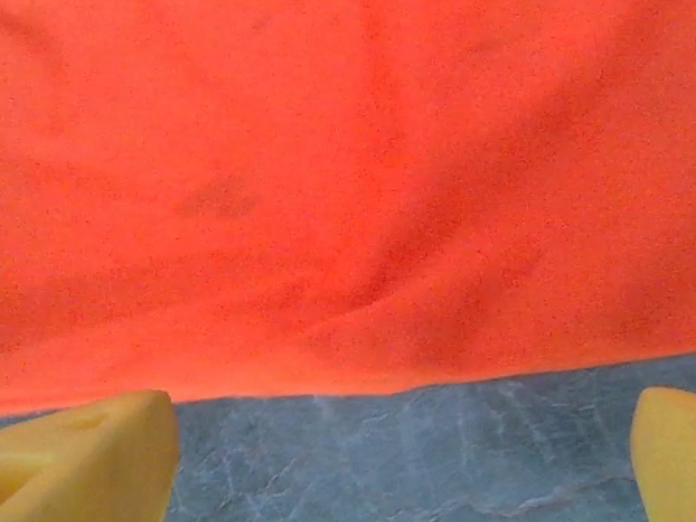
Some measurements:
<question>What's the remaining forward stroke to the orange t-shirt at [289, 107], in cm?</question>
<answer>about 14.9 cm</answer>
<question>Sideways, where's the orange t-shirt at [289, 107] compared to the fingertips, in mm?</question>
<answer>42 mm to the left</answer>
